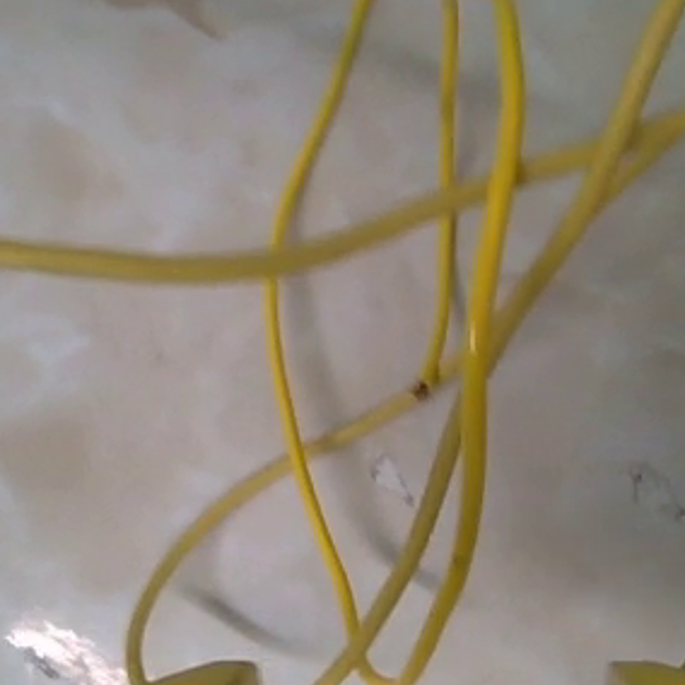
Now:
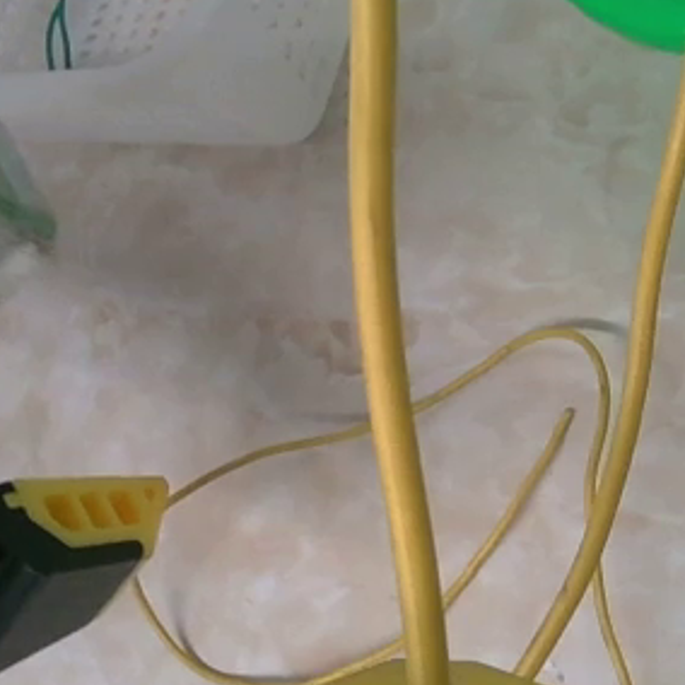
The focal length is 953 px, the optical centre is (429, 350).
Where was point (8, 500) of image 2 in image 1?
moved
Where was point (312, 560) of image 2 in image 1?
[35, 288]
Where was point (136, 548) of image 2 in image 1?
moved
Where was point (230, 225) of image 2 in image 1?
out of view
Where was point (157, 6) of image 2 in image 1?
out of view
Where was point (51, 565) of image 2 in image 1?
moved
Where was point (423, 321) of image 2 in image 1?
out of view
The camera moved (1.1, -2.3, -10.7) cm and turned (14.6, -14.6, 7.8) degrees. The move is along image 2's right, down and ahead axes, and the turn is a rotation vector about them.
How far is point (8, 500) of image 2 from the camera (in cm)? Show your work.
Same point in image 1: it moved, so can't triangulate
Depth ≈ 21.4 cm
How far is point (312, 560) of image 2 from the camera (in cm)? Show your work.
Same point in image 1: (35, 288)
Lens distortion: small
Corrected for the turn = (35, 288) rotated by (-14.6, 14.6, -7.8) degrees = (304, 566)
Disparity in x = 304 - 312 = -8 px, too small to triangulate
Depth ≈ 33.0 cm
